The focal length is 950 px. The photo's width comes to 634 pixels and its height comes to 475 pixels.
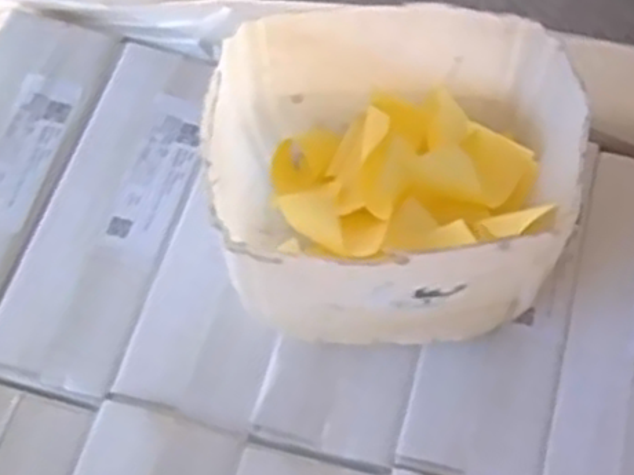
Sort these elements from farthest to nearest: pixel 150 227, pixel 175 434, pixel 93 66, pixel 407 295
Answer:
pixel 93 66
pixel 150 227
pixel 175 434
pixel 407 295

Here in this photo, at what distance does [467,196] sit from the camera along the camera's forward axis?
2.270 feet

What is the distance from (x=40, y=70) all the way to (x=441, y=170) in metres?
0.381

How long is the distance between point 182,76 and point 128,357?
0.262 metres

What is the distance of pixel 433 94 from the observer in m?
0.715

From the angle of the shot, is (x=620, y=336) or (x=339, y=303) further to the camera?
(x=620, y=336)

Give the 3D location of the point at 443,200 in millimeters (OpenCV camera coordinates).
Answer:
(93, -27, 692)

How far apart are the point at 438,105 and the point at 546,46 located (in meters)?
0.104

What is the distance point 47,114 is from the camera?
2.738ft

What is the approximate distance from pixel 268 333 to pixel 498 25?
28.3cm

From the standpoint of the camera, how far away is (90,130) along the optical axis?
0.843 meters

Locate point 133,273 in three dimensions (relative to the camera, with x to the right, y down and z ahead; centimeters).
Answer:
(-14.3, 2.8, 76.3)

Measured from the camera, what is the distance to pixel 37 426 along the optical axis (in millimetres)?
707

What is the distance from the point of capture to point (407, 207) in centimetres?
68.4

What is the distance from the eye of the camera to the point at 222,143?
0.744 m

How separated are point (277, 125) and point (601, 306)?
296 mm

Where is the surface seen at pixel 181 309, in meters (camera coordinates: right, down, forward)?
(-0.103, 0.055, 0.740)

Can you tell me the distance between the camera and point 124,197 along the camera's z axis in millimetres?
793

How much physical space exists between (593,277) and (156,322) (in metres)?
0.346

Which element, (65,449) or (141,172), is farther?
(141,172)

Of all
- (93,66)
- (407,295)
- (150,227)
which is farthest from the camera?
(93,66)

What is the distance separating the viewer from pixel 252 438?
0.693 meters
